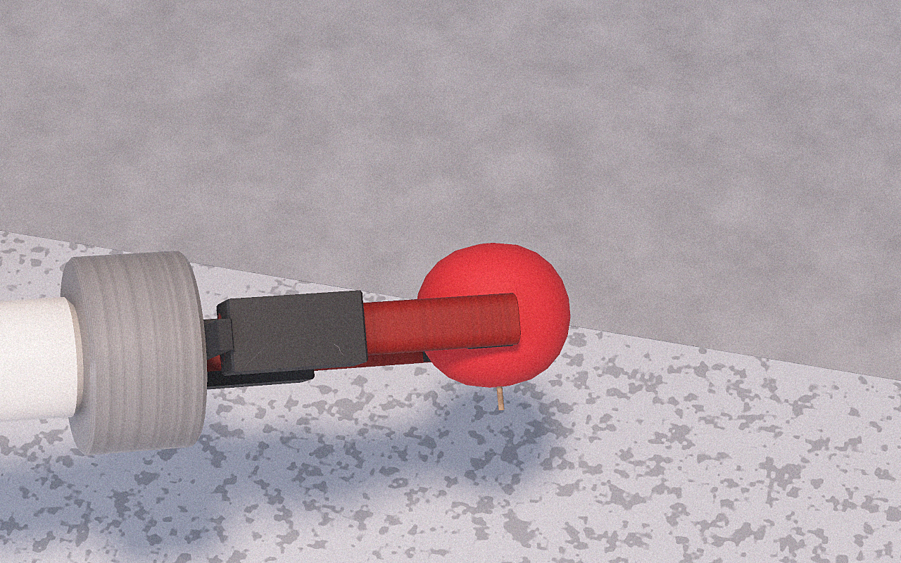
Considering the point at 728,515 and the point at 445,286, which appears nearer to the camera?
the point at 445,286

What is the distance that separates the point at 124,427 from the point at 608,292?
1.295 metres

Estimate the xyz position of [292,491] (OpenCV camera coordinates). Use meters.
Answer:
(-0.082, 0.110, 1.395)

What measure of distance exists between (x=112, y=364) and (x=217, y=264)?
130.7 cm

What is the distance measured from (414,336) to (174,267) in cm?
10.1

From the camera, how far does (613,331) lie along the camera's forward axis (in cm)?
230.7

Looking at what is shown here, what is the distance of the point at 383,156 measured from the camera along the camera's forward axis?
8.043 feet

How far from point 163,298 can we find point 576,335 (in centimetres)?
43.6

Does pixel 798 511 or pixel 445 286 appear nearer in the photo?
pixel 445 286

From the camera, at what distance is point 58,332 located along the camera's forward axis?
3.515 feet

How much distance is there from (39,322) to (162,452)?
0.349 metres

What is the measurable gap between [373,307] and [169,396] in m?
0.090

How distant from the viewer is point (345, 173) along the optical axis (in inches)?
95.96

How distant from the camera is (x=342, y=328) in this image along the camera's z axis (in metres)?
1.069

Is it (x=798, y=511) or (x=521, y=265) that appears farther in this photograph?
(x=798, y=511)

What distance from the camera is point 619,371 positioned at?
4.752 feet

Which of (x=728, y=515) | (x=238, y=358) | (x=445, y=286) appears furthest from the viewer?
(x=728, y=515)

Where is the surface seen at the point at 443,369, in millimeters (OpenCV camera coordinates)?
(-3, 38, 1139)

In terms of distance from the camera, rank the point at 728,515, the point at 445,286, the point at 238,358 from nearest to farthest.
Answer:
1. the point at 238,358
2. the point at 445,286
3. the point at 728,515

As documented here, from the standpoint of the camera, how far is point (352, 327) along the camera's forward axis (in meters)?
1.070

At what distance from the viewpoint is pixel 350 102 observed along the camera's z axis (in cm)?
249.9

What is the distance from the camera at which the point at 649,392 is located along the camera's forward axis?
4.720 feet

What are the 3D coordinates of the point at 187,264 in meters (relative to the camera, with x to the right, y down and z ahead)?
(-0.107, -0.007, 1.087)
